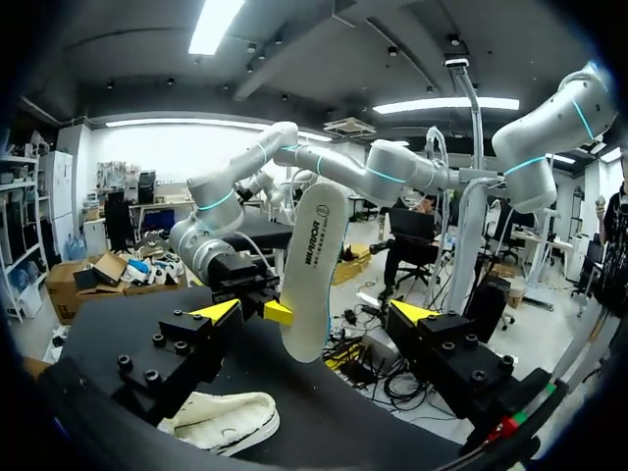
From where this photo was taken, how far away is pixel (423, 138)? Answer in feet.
16.2 ft.
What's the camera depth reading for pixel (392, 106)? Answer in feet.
8.9 ft.
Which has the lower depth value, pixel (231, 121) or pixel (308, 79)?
Pixel (308, 79).
